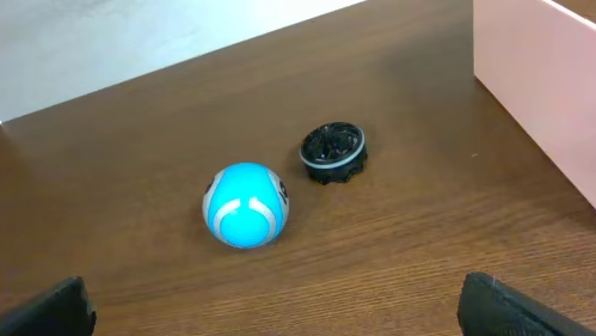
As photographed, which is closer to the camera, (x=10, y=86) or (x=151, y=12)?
(x=151, y=12)

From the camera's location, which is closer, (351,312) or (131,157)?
(351,312)

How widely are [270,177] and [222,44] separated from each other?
15.19 inches

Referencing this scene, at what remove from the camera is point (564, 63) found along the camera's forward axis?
0.219 meters

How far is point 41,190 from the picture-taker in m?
0.439

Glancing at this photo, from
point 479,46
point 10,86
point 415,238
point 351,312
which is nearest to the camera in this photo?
point 351,312

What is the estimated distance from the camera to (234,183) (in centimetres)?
25.2

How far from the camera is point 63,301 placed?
8.2 centimetres

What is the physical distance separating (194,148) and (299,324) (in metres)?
0.234

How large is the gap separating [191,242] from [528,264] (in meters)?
0.230

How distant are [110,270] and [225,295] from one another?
11.5 centimetres

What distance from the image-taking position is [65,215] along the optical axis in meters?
0.387

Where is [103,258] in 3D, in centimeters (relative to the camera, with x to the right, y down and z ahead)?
(-16.6, 7.8, 32.4)

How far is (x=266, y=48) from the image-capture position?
53.5 cm

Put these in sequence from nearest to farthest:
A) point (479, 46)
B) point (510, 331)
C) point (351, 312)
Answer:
point (510, 331) → point (351, 312) → point (479, 46)

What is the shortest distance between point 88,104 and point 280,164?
40.6 cm

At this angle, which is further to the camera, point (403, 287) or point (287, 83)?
point (287, 83)

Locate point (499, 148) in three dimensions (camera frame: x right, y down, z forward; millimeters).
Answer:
(145, -14, 285)

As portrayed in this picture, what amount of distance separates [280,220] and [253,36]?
39.5 centimetres

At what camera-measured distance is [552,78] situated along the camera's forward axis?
0.235m

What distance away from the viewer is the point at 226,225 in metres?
0.253

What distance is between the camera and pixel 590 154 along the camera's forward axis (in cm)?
21.9

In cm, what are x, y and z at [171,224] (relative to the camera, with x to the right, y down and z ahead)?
(-10.9, 4.8, 33.0)
